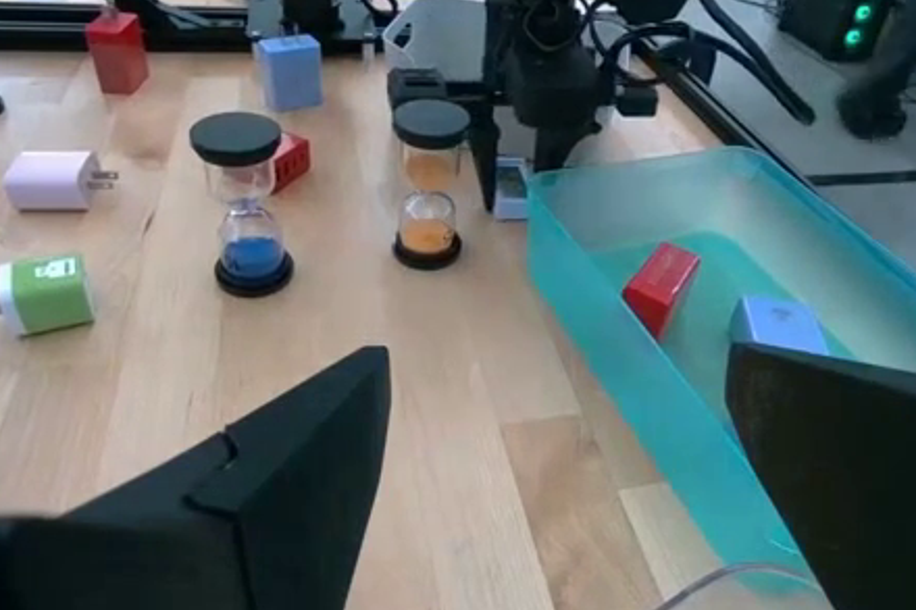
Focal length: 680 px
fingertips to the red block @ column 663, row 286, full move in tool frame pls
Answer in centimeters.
7.8 cm to the right, then 9.0 cm down, then 25.4 cm forward
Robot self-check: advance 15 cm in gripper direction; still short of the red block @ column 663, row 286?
yep
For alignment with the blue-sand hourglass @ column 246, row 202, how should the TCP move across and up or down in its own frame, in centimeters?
15.6 cm to the left, then 4.8 cm down
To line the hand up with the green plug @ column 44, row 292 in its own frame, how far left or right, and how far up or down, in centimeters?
24.9 cm to the left, then 8.2 cm down
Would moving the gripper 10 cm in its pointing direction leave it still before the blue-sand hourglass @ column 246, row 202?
yep
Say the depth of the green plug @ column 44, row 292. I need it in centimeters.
34.9 cm
